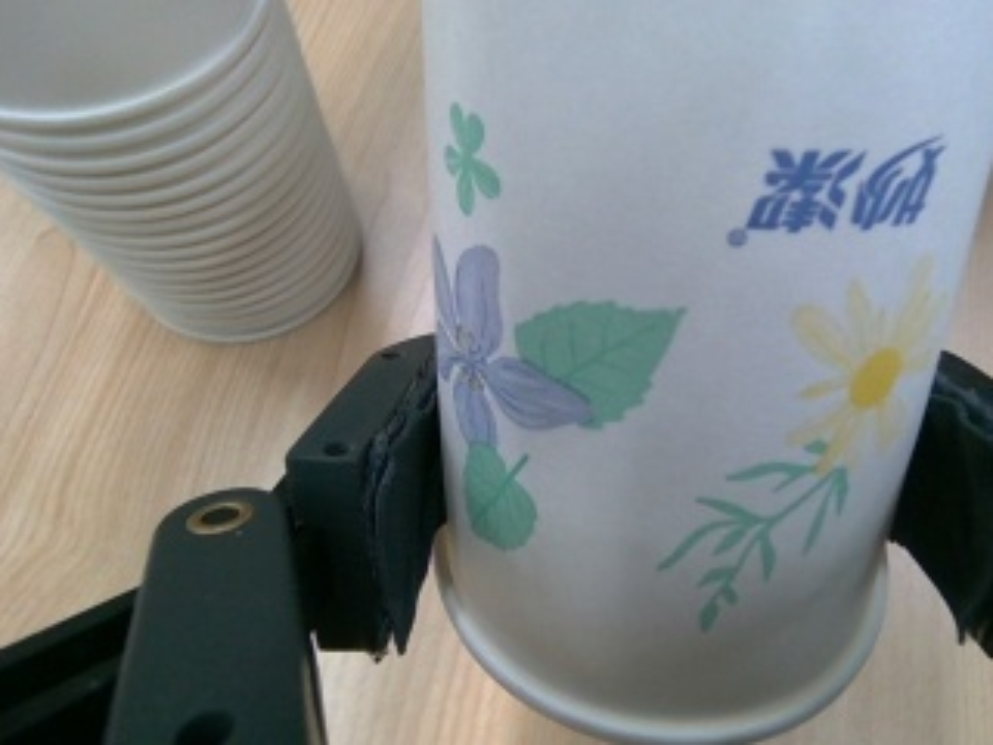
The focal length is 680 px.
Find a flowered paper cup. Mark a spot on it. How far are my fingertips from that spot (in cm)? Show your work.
Where the fingertips would meet: pixel (646, 417), depth ≈ 11.4 cm
Flowered paper cup: pixel (712, 162), depth ≈ 5.2 cm
Ahead = object depth - fingertip depth = 5.2 - 11.4 = -6.2 cm
Right of the fingertips ≈ 0.0 cm
Down from the fingertips ≈ -2.4 cm
Distance = sqrt(ahead^2 + right^2 + down^2) = sqrt((-6.2)^2 + 0.0^2 + (-2.4)^2) = 6.6 cm
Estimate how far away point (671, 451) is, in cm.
6.5
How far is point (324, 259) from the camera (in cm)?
20.0
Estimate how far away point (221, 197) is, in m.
0.154
